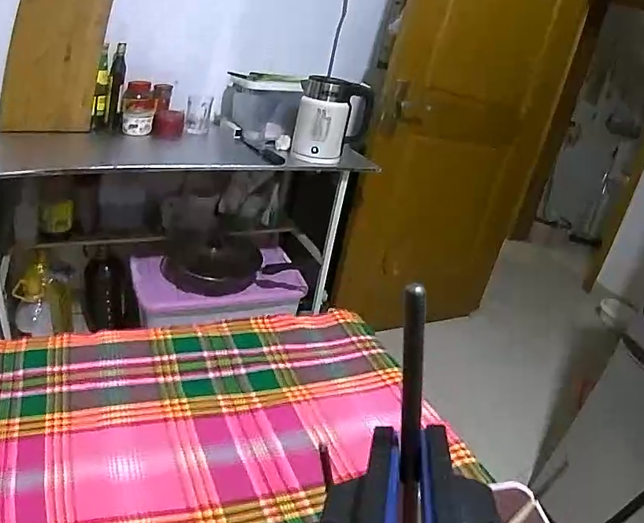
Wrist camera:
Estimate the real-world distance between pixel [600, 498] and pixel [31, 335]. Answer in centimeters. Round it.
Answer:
172
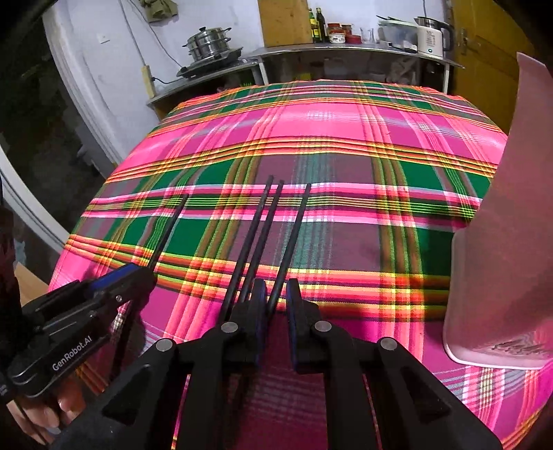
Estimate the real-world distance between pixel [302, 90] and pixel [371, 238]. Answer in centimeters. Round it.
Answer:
32
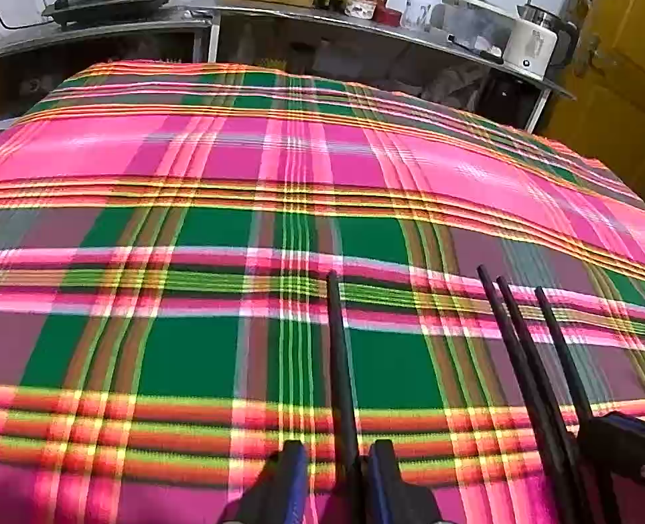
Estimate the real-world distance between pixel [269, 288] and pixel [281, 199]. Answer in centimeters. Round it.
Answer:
7
